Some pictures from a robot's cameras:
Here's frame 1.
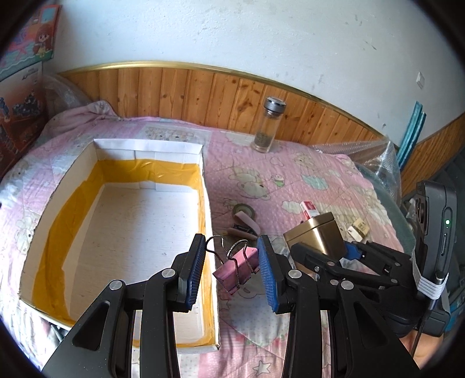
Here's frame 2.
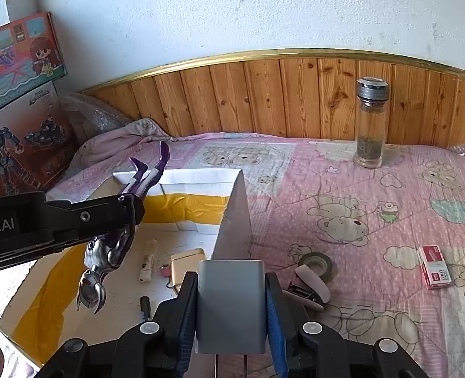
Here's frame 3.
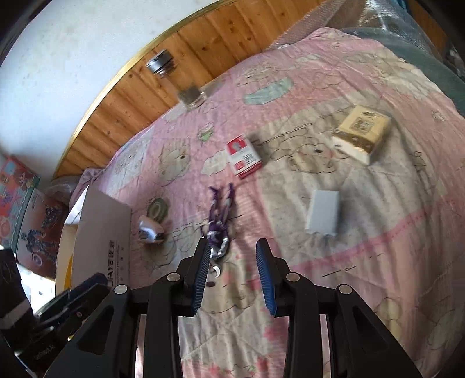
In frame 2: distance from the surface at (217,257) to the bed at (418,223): 347 mm
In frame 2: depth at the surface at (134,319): 294 mm
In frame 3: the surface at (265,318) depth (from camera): 147 mm
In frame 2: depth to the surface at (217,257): 224 mm
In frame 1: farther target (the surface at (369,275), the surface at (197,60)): The surface at (197,60)
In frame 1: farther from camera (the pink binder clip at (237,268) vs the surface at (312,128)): The surface at (312,128)
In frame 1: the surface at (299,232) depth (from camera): 164 mm
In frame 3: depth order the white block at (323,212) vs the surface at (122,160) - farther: The surface at (122,160)
